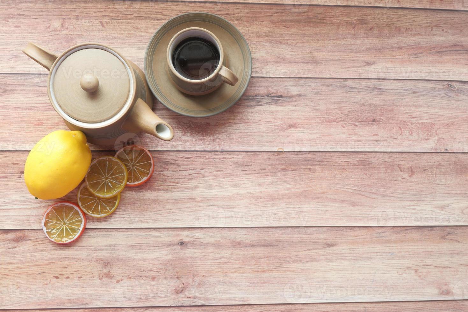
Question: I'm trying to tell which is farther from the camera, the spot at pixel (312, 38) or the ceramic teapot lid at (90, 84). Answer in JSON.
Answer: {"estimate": "spot at pixel (312, 38)"}

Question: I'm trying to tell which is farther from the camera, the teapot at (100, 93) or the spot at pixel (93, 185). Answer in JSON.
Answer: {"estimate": "spot at pixel (93, 185)"}

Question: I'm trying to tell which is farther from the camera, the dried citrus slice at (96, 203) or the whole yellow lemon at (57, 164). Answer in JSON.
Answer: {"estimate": "dried citrus slice"}

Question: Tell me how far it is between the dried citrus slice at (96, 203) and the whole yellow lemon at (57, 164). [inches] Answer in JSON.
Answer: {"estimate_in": 4.2}

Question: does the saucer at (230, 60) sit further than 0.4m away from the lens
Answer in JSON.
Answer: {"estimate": true}

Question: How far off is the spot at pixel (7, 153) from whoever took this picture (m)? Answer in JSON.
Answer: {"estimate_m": 0.618}

